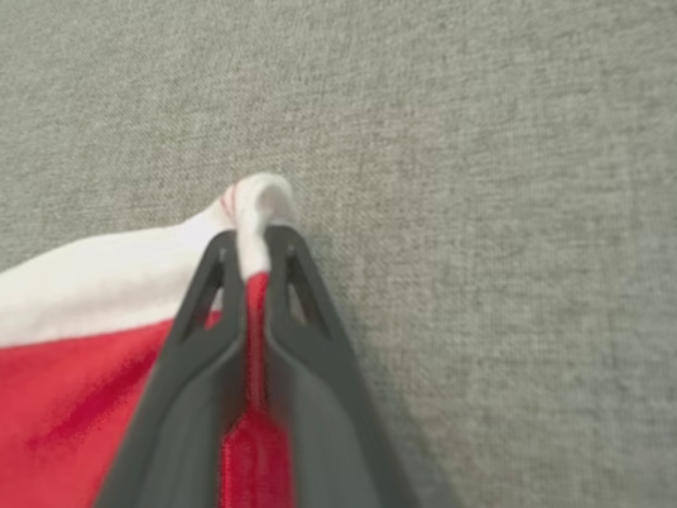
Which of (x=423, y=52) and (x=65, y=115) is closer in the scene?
(x=423, y=52)

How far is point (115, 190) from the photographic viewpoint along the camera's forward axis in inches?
5.72

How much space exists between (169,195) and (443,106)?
62 millimetres

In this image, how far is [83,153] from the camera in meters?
0.156

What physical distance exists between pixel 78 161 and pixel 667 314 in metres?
0.132

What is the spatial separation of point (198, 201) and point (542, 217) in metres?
0.068

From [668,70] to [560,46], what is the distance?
0.061 ft

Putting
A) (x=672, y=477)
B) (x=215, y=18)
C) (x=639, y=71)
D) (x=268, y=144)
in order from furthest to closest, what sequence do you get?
1. (x=215, y=18)
2. (x=268, y=144)
3. (x=639, y=71)
4. (x=672, y=477)

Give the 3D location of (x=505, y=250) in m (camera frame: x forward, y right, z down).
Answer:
(0.107, 0.026, -0.001)

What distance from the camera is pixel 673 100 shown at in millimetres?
110

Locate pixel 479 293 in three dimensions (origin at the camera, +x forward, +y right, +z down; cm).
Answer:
(10.5, 2.2, 0.6)

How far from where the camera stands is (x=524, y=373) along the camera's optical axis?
0.323 feet

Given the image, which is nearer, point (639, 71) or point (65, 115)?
point (639, 71)

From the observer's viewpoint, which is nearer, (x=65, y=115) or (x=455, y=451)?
(x=455, y=451)

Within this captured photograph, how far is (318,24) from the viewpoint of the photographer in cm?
14.8

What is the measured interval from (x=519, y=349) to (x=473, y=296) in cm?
1.1

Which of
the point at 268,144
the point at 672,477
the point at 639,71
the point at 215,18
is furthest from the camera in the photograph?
the point at 215,18

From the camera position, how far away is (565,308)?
0.329 feet

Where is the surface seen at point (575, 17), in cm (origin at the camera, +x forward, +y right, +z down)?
(12.4, 4.5, -4.5)

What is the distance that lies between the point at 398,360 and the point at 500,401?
0.016m

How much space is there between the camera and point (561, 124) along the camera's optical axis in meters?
0.114

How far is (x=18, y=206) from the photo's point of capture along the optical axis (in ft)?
0.511

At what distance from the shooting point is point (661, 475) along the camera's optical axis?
88mm
